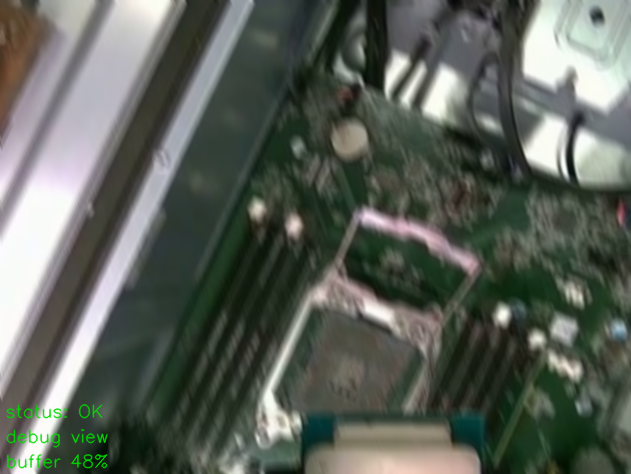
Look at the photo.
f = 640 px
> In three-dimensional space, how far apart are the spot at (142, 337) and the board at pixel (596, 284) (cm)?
23.2
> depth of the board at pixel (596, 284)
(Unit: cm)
32.9
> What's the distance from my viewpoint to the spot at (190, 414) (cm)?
33.3
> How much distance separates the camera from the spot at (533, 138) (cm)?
34.9
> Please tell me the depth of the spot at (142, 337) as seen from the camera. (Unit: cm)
28.9
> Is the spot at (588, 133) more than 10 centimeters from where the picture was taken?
Yep.
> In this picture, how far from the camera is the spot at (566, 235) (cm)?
33.1
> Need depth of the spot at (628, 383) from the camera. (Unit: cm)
31.9
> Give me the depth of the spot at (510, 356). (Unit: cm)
32.3
